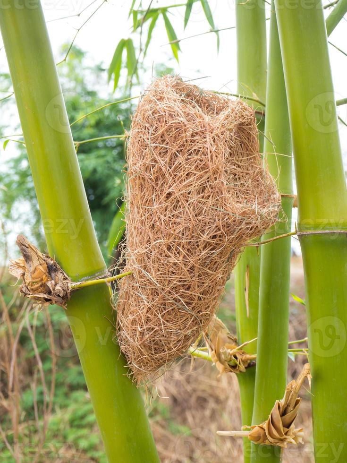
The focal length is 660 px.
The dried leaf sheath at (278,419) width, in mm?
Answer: 29
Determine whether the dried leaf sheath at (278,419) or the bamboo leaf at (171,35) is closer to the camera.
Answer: dried leaf sheath
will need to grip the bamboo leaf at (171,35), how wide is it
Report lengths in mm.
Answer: 9
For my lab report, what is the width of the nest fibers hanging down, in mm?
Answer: 97
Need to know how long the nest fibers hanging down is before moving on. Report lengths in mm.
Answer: 205
